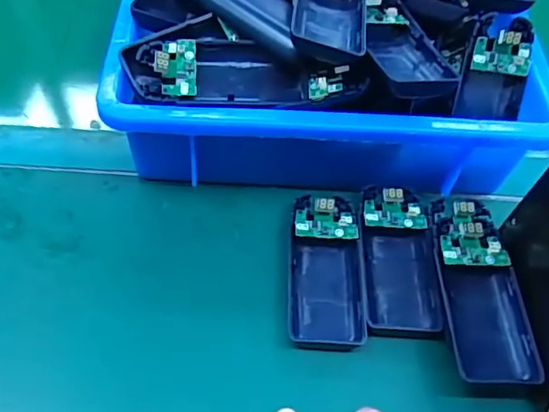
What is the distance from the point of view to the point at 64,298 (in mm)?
337

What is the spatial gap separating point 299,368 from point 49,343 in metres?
0.147

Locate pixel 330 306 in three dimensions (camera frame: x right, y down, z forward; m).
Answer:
(0.034, 0.061, 0.342)

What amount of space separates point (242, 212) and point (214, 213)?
20mm

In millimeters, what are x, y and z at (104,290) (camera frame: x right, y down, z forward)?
(-107, 53, 344)

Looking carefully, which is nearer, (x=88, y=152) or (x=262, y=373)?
(x=262, y=373)

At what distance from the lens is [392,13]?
1.219ft

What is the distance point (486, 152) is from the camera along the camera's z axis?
1.164 feet

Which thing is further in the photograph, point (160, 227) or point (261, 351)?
point (160, 227)

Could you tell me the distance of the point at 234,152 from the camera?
1.281 feet

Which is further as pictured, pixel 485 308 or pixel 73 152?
pixel 73 152

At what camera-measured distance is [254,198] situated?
391 millimetres

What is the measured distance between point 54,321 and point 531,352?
274 mm

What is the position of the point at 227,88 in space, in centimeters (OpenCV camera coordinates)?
(-3.0, -7.4, 34.9)

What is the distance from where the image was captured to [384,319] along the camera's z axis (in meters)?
0.338

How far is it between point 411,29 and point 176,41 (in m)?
0.153

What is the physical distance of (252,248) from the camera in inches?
14.63

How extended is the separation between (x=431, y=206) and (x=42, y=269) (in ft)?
0.849

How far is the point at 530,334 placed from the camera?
1.052 ft

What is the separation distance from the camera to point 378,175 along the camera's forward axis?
1.282 feet

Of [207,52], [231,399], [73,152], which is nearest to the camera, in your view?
[231,399]

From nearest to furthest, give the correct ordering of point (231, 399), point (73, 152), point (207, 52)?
point (231, 399), point (207, 52), point (73, 152)

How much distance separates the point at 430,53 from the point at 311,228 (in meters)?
0.132
